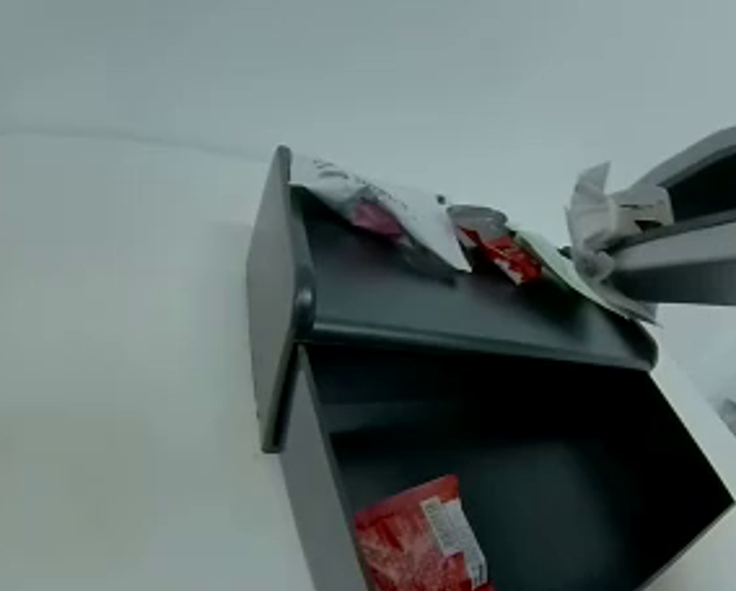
the spot at pixel (522, 47) camera range	40.1cm
the red packet at (423, 545) camera range	13.4cm
the spot at pixel (724, 164)-the spot at pixel (377, 159) closer to camera	the spot at pixel (724, 164)
distance from the spot at pixel (726, 71) to the spot at pixel (522, 47)	35.1cm
nearest to cam (the spot at pixel (478, 460)|the spot at pixel (244, 200))	the spot at pixel (478, 460)
the spot at pixel (726, 71) camera range	41.9cm
distance from the red packet at (423, 545) to the spot at pixel (244, 200)	30.0cm
